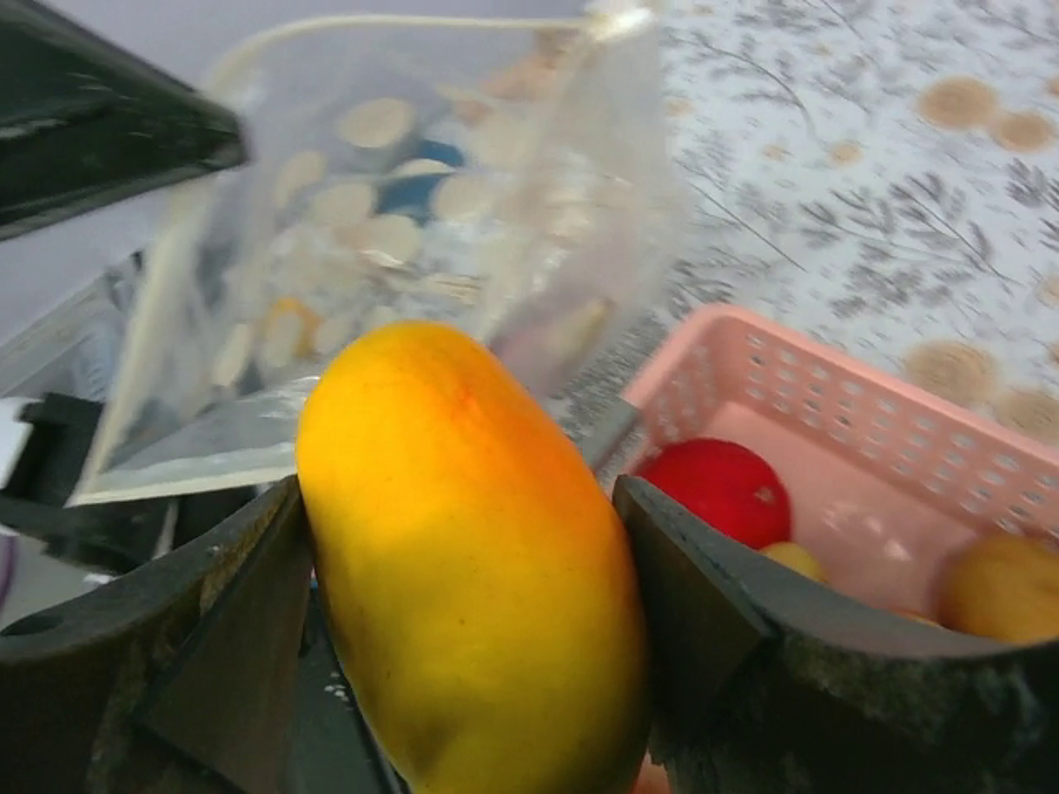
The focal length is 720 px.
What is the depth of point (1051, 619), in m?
0.253
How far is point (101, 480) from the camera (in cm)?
23.5
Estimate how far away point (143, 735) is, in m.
0.070
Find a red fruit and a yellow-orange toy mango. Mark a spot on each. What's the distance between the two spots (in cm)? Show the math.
Red fruit: pixel (727, 490), depth ~ 29.7 cm
Yellow-orange toy mango: pixel (474, 545), depth ~ 10.5 cm
Gap in the image plane ~ 10.7 cm
Depth gap = 29.7 - 10.5 = 19.2 cm
Total distance = sqrt(gap in the image plane**2 + depth gap**2) = sqrt(10.7**2 + 19.2**2) = 22.0 cm
